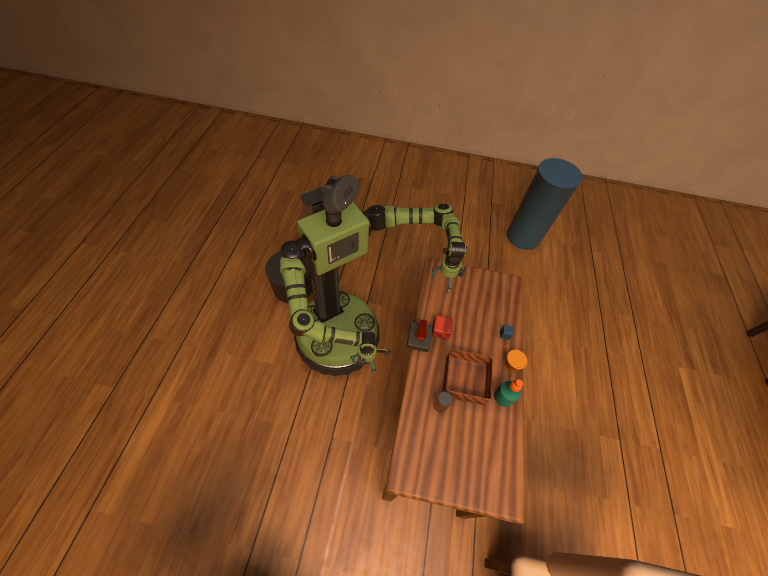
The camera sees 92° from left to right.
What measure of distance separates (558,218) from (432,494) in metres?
2.905

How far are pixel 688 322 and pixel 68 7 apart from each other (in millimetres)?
6171

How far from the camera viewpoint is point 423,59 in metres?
3.266

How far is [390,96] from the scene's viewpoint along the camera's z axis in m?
3.596

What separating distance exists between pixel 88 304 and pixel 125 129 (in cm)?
210.3

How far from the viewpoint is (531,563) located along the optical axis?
1570 mm

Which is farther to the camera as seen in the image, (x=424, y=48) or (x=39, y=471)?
(x=424, y=48)

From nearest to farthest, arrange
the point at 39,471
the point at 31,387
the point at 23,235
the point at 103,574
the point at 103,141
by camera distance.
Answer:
the point at 103,574, the point at 39,471, the point at 31,387, the point at 23,235, the point at 103,141

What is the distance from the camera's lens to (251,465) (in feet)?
7.137

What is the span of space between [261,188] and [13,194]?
206.7cm

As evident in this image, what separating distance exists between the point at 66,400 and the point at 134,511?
85.3 centimetres

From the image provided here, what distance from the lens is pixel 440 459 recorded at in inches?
59.95

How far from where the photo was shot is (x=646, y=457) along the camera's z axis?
7.736ft

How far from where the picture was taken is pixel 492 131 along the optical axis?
3684 mm

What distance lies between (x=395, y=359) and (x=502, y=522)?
113.5cm

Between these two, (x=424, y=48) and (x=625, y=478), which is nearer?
(x=625, y=478)

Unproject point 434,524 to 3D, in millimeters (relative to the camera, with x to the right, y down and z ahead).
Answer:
(283, 1327, 2078)

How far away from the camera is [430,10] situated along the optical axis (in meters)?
2.959

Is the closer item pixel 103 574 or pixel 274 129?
pixel 103 574

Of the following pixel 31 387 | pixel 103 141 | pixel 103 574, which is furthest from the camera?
pixel 103 141

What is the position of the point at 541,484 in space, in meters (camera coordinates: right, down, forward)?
(0.948, 1.182, 2.229)

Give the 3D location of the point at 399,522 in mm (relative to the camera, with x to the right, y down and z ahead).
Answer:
(87, 1311, 2072)

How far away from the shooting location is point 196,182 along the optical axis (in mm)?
3418
